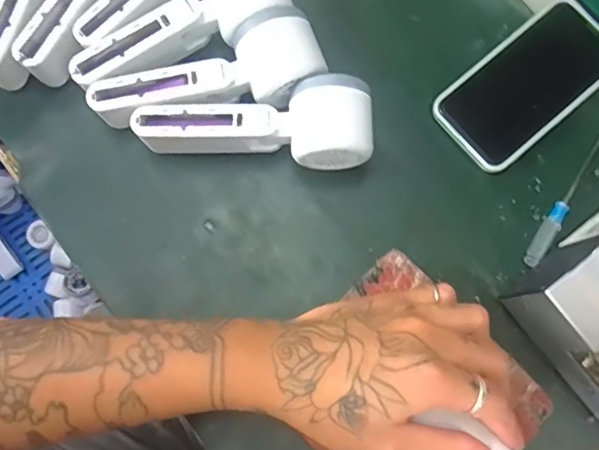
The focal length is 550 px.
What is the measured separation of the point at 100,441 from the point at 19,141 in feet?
0.904

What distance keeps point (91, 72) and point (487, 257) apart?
0.316 metres

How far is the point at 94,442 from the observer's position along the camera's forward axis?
505 mm

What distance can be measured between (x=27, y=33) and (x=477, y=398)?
0.381 m

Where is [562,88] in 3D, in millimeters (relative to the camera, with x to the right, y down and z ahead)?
(201, -105, 418)

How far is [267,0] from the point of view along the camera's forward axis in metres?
0.395

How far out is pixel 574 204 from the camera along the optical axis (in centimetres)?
41.8

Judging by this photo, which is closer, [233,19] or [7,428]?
[7,428]

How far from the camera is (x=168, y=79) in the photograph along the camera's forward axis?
15.25 inches

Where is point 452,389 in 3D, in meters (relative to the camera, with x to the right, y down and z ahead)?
(0.080, 0.086, 0.286)

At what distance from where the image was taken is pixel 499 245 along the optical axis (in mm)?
412

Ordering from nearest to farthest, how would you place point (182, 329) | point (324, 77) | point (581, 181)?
1. point (182, 329)
2. point (324, 77)
3. point (581, 181)

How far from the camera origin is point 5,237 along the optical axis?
1.139m

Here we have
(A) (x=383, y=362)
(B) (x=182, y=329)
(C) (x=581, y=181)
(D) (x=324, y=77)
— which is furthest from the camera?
(C) (x=581, y=181)

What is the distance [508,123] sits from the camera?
417 mm

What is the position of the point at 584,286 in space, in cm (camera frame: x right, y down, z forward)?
(17.1, 3.7, 32.6)

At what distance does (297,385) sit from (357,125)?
180mm

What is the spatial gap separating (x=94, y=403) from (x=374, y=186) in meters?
0.240

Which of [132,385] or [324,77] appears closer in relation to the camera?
[132,385]

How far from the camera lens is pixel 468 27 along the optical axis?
44.5cm

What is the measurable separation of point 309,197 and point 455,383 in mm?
182

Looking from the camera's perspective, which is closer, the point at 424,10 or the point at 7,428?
the point at 7,428

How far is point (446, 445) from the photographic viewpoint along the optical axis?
0.302m
